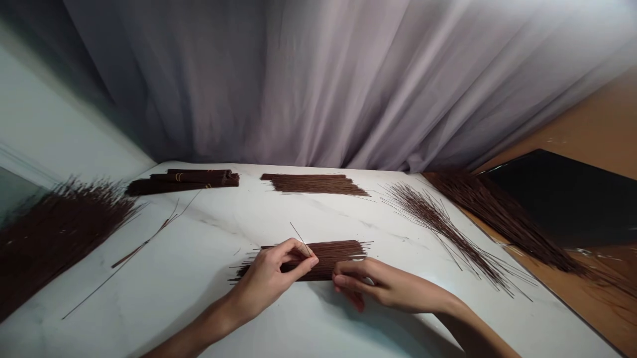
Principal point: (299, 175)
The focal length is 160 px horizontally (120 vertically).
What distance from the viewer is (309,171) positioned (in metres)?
0.589

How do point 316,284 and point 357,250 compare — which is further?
point 357,250

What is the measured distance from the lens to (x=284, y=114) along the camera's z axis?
1.418 feet

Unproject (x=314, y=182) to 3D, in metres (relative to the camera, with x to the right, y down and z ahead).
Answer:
(0.051, 0.030, 0.531)

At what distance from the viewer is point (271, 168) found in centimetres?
60.1

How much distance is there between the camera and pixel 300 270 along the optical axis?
22.3cm

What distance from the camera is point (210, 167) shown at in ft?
1.944

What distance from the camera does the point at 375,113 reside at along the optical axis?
0.468 meters

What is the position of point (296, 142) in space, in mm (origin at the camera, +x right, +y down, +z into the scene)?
(-11, -150, 528)

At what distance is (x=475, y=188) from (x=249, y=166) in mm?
713

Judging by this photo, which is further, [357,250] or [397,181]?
[397,181]

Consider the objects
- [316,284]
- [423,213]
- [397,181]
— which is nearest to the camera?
[316,284]

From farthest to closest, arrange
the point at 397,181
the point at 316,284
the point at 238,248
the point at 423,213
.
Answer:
the point at 397,181
the point at 423,213
the point at 238,248
the point at 316,284

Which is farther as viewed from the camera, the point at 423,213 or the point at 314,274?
the point at 423,213

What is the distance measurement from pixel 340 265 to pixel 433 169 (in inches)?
23.06

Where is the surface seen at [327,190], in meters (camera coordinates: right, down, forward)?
(0.091, 0.062, 0.506)

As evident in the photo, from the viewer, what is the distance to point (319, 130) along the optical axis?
1.672 feet

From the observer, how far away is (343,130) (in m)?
0.478

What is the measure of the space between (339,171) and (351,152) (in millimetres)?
102

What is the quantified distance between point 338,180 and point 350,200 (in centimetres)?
11.9

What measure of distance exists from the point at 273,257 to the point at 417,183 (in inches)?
22.73

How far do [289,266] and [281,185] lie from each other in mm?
301

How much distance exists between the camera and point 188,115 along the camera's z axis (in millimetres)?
434
